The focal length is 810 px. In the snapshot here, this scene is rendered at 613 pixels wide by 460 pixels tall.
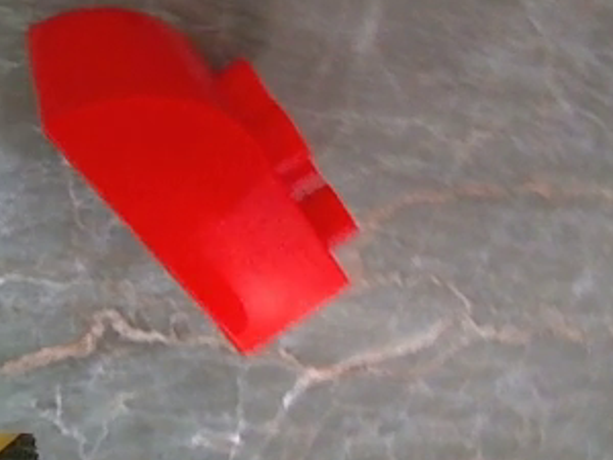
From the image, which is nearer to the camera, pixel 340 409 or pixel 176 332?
pixel 176 332

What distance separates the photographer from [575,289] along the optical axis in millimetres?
189

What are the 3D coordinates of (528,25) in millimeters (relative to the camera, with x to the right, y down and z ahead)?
(40, -37, 142)

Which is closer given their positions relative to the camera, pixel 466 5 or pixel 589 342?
pixel 466 5

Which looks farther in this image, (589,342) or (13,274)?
(589,342)

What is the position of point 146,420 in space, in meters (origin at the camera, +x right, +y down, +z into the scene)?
(-0.032, 0.038, 0.163)

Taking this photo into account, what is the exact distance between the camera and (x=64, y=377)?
15.0cm

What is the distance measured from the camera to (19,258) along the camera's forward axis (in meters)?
0.13

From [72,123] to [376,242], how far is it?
0.08 m

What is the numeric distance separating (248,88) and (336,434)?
99mm

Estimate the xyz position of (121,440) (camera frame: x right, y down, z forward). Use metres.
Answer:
(-0.037, 0.042, 0.164)

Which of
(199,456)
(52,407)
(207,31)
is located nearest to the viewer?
(207,31)

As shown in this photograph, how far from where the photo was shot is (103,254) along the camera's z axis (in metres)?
0.14

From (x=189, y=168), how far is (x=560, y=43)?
8.4cm

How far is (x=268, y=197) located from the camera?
104 mm

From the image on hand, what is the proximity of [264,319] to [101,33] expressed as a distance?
4.5cm

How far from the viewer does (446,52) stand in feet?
0.46

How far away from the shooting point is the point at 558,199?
170 millimetres

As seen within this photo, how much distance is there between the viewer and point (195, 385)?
16.2cm

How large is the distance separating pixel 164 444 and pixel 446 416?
0.229 ft

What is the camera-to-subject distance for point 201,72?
0.11 meters

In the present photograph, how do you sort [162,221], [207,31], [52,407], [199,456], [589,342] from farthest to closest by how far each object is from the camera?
[589,342]
[199,456]
[52,407]
[207,31]
[162,221]

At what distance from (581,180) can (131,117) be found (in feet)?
0.36
